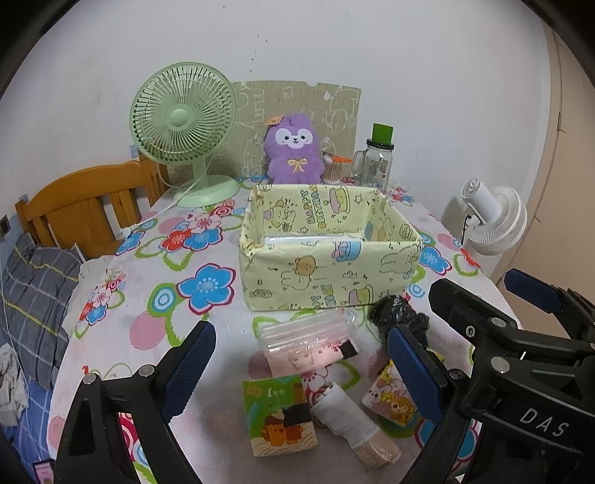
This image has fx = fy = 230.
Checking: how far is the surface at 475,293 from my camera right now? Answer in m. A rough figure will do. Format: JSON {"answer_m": 0.30}
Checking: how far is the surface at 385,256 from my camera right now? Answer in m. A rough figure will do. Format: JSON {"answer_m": 0.22}
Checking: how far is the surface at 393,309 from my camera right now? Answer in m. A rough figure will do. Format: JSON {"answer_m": 0.24}
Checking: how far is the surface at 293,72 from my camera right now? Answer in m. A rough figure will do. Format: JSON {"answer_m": 0.45}
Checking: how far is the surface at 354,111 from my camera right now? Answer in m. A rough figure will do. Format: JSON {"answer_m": 0.54}
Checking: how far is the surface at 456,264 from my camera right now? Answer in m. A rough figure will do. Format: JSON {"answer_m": 0.35}
